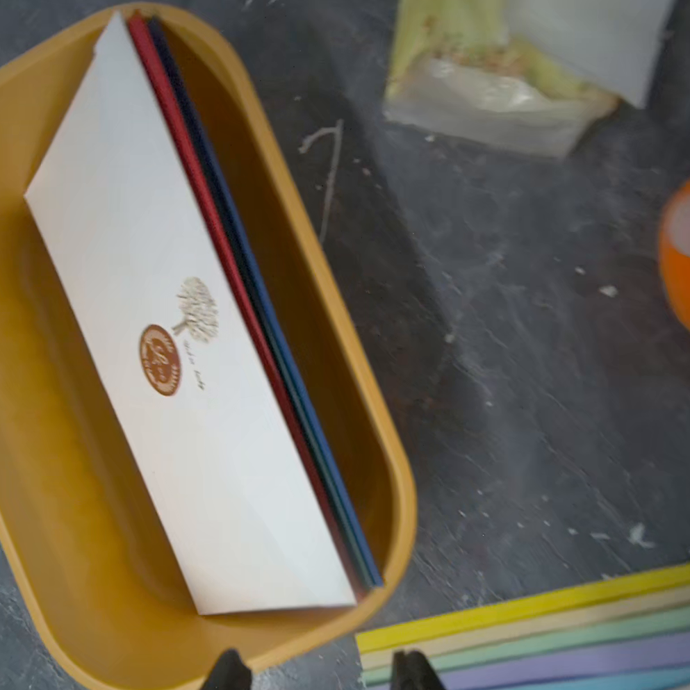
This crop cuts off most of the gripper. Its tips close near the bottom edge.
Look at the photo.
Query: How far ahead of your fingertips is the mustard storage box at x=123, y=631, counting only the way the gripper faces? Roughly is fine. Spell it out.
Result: Three inches
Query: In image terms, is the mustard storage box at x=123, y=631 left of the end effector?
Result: Yes
